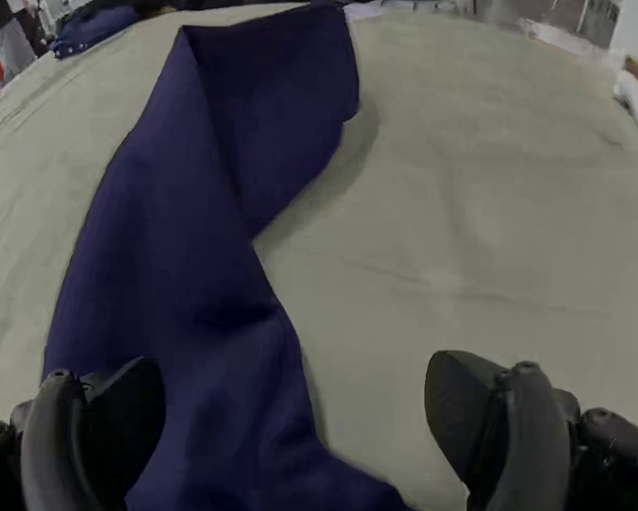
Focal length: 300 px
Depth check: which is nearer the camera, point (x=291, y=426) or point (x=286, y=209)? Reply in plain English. In the depth comparison of point (x=291, y=426) and point (x=286, y=209), the closer one is point (x=291, y=426).
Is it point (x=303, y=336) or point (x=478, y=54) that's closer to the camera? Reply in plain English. Out of point (x=303, y=336) and point (x=478, y=54), closest to the camera is point (x=303, y=336).
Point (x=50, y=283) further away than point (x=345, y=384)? Yes
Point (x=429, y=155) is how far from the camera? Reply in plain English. The estimated depth of point (x=429, y=155) from the camera is 20.2 centimetres.
